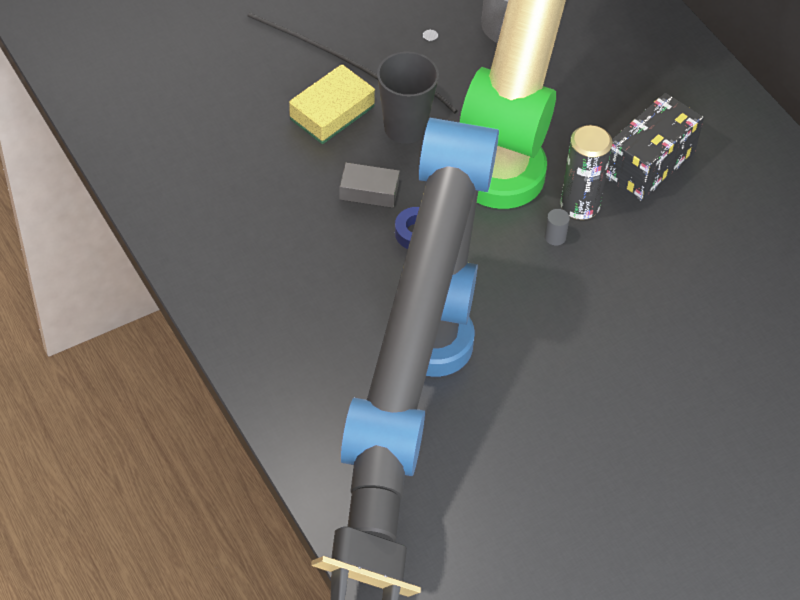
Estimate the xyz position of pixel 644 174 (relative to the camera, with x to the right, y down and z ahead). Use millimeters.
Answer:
(322, -165, 2319)

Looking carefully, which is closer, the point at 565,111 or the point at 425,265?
the point at 425,265

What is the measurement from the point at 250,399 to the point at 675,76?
80.3 cm

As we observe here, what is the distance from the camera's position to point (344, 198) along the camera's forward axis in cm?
234.1

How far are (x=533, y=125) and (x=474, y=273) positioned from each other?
251mm

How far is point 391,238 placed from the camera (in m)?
2.309

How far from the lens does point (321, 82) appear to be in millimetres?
2421

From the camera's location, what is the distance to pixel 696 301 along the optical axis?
2.264m

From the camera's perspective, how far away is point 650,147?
2322 mm

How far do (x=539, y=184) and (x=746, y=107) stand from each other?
34.8cm

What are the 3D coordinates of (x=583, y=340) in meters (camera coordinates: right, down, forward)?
(0.232, 0.051, 2.221)

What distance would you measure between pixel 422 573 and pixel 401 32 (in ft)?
2.855

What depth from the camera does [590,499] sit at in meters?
2.083

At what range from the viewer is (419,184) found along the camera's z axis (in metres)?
2.366

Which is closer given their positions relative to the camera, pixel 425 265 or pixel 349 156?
pixel 425 265

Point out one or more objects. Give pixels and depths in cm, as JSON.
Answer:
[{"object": "box", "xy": [653, 146], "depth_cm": 232.3}, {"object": "cylinder", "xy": [557, 227], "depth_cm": 228.1}]

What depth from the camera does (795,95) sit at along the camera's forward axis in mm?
2672
